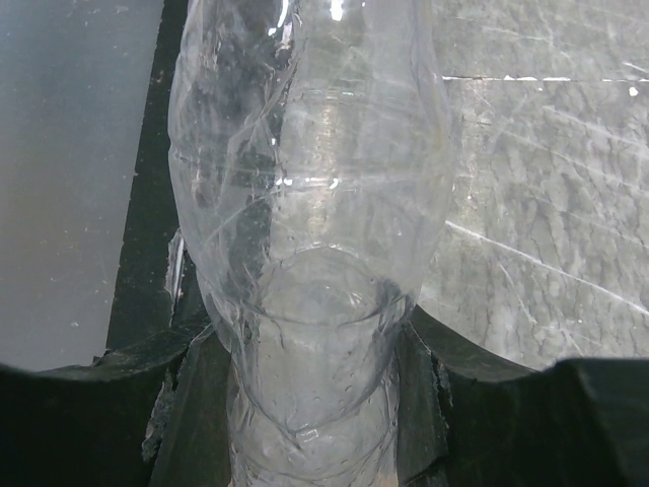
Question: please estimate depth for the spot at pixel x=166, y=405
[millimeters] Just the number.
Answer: 68

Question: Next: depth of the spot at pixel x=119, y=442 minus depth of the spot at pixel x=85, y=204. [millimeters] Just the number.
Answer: -271

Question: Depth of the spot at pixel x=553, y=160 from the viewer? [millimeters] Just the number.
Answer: 280

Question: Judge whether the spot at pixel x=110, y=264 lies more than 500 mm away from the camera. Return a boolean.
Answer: false

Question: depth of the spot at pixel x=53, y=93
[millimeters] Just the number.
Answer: 352

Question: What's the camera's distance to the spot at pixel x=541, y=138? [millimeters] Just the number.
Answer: 283

